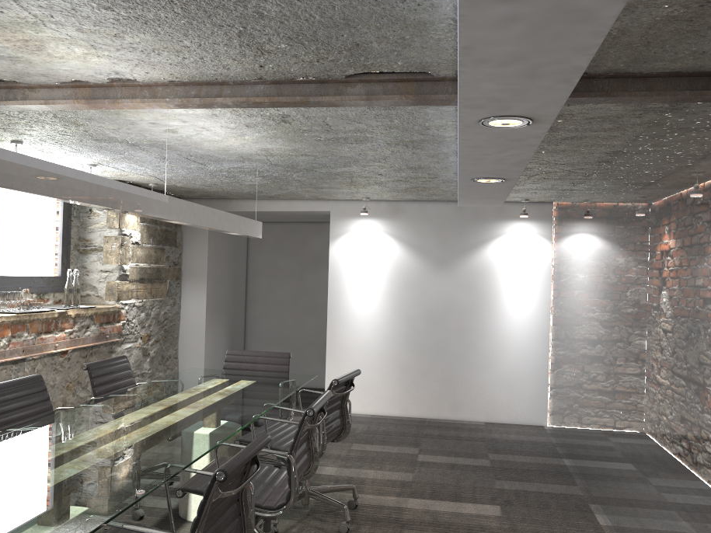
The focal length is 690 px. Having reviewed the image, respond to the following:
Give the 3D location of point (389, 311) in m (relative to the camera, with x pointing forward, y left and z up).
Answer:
(6.88, -0.34, -0.45)

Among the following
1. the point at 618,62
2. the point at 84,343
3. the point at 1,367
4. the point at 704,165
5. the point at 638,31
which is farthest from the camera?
the point at 84,343

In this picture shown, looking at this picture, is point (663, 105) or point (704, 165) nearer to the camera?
point (704, 165)

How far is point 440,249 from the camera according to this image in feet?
22.4

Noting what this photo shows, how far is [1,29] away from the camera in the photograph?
219 cm

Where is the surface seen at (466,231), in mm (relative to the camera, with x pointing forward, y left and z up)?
(6788, -1089, 339)

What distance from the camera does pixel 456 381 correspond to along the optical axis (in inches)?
267

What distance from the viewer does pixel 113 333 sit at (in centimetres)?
574

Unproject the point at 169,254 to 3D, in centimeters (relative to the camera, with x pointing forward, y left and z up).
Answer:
(689, 187, 12)

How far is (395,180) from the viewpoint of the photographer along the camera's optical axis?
5469 mm

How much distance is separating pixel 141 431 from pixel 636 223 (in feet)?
8.44

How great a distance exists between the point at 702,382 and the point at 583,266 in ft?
8.17

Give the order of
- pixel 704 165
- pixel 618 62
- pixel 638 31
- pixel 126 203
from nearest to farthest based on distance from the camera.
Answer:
pixel 638 31
pixel 618 62
pixel 704 165
pixel 126 203

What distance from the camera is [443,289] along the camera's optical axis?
681cm

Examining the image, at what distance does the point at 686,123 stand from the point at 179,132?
250cm

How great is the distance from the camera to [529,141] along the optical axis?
3.08 m

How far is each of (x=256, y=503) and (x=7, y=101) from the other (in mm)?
1973

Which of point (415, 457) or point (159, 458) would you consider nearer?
point (159, 458)

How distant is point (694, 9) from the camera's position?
1.91 meters

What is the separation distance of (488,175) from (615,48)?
1.91m

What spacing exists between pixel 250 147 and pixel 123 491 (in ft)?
8.21

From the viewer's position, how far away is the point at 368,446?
5.62 metres

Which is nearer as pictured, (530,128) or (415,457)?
(530,128)
